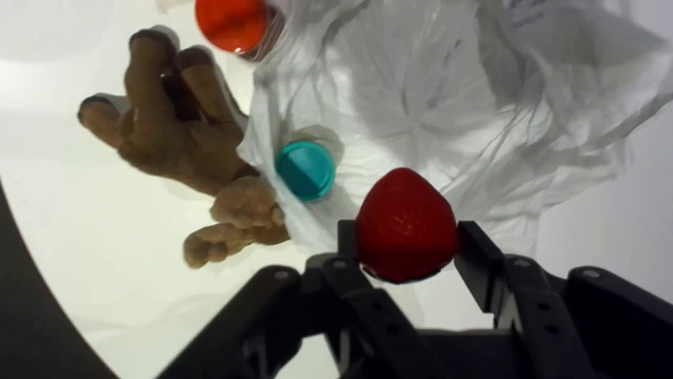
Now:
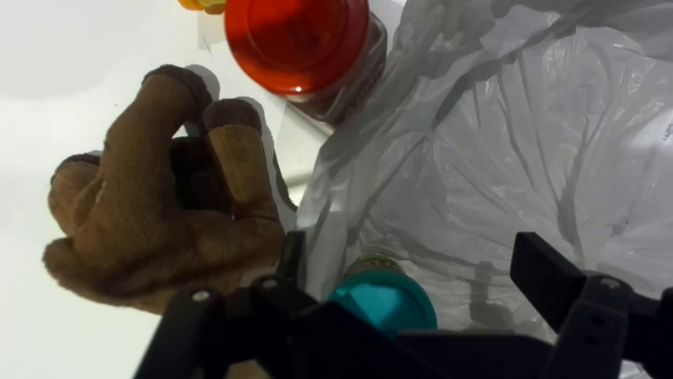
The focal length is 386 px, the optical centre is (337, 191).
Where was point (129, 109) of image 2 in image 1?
[132, 64]
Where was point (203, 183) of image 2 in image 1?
[183, 106]
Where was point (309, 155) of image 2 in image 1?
[246, 78]
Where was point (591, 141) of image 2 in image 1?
[413, 53]
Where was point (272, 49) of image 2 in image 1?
[225, 31]
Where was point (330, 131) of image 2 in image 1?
[258, 64]
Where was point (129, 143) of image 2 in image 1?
[142, 85]
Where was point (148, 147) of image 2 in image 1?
[153, 86]
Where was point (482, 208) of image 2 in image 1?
[358, 101]
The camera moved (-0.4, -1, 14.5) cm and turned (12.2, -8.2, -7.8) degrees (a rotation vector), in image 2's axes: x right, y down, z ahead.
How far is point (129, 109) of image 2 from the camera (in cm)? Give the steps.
Same point in image 1: (132, 64)
Lens distortion: small
With the camera's turn undone = (132, 64) rotated by (-12.2, 8.2, 7.8) degrees = (218, 135)
Parallax in x = 218 - 129 = 89 px
Pixels from centre = 218 - 337 = -119 px
Depth = (focal length * move right - pixels from centre * move ahead) / parallax = (386 * (-0.4) - (-119) * 14.5) / 89 = (-154.4 - (-1725.5)) / 89 = 1571.1 / 89 = 17.7 cm
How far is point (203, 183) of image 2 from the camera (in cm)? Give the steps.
Same point in image 1: (183, 106)
Lens distortion: small
With the camera's turn undone = (183, 106) rotated by (-12.2, 8.2, 7.8) degrees = (254, 176)
Parallax in x = 254 - 203 = 51 px
Pixels from centre = 254 - 337 = -83 px
Depth = (focal length * move right - pixels from centre * move ahead) / parallax = (386 * (-0.4) - (-83) * 14.5) / 51 = (-154.4 - (-1203.5)) / 51 = 1049.1 / 51 = 20.6 cm
